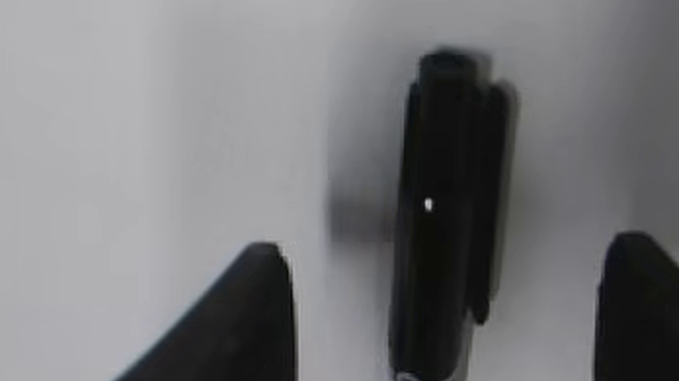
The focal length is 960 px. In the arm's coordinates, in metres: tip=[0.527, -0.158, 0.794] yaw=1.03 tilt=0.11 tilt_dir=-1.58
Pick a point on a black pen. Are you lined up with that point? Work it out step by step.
Black pen: at (436, 344)
Spot straight below the gripper: (451, 273)
Offset right in the image ≈ -0.003 m
Offset up in the image ≈ -0.012 m
Image right, in the arm's axes = (cos(yaw), sin(yaw)) = (cos(1.03), sin(1.03)) = (0.515, 0.857)
Image up, in the arm's axes = (-sin(yaw), cos(yaw)) = (-0.857, 0.515)
Move = offset right × image right + offset up × image up = -0.003 × (0.515, 0.857) + (-0.012) × (-0.857, 0.515) = (0.009, -0.009) m
Target = tip + move = (0.527, -0.158) + (0.009, -0.009) = (0.536, -0.167) m
Length of the move = √(0.009² + (-0.009)²) = 0.013 m
Lined up (within 0.02 m)? 0.013 < 0.02, so yes
